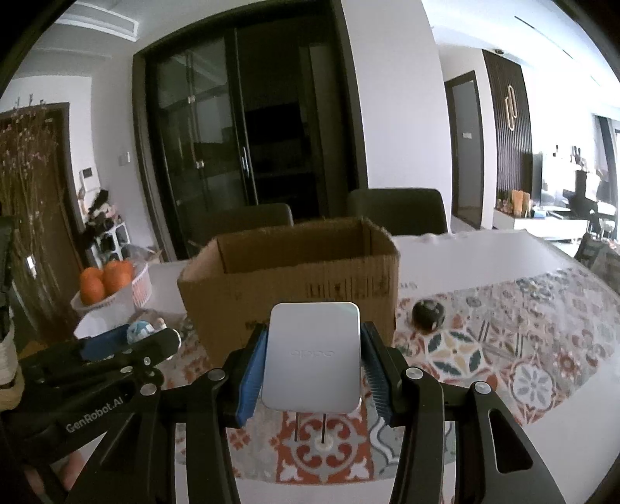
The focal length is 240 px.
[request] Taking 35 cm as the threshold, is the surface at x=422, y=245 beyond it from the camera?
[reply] Yes
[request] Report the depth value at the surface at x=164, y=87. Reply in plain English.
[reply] 112.1 cm from the camera.
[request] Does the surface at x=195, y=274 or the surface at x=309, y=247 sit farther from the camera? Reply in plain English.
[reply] The farther one is the surface at x=309, y=247.
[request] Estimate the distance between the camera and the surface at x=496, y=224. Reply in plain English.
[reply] The camera is 209.5 cm from the surface at x=496, y=224.
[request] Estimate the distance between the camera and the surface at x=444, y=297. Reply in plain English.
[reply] About 38.5 cm from the camera.
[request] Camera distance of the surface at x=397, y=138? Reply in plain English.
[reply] Somewhere near 124.4 cm.
